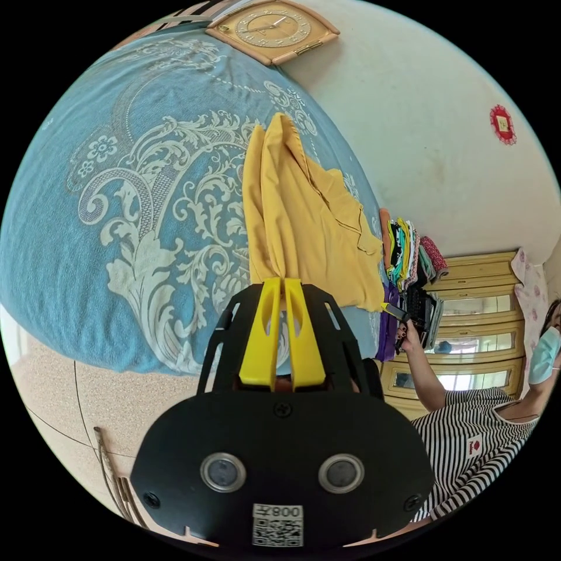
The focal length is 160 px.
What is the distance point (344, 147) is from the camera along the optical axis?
0.560 metres

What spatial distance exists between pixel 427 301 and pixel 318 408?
1.305m

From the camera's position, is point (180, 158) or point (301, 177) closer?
point (180, 158)

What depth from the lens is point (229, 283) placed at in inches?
7.07

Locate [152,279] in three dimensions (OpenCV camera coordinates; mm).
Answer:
(-116, -5, 119)

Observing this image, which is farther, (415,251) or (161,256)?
(415,251)

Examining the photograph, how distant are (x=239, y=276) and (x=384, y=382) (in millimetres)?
1887

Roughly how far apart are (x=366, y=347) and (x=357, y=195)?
61.2 centimetres

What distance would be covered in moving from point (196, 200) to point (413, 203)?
1323 mm

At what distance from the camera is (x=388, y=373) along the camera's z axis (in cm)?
136.2

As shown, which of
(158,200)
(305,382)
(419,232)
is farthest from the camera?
(419,232)

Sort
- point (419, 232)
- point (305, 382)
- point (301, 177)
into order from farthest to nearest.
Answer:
point (419, 232) → point (301, 177) → point (305, 382)

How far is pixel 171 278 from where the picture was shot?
133 millimetres

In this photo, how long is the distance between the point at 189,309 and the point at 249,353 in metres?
0.103

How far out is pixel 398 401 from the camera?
1.173 meters

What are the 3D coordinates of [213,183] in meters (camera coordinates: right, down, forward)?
(-0.085, -0.123, 0.167)

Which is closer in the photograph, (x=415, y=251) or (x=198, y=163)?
(x=198, y=163)

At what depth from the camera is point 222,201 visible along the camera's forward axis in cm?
17.7

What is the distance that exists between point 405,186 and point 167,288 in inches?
49.28

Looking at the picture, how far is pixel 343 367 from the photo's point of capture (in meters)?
0.065

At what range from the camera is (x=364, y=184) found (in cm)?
72.6

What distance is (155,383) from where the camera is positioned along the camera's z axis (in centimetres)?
46.6

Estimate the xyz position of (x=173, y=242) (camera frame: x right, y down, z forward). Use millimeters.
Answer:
(-106, -41, 136)
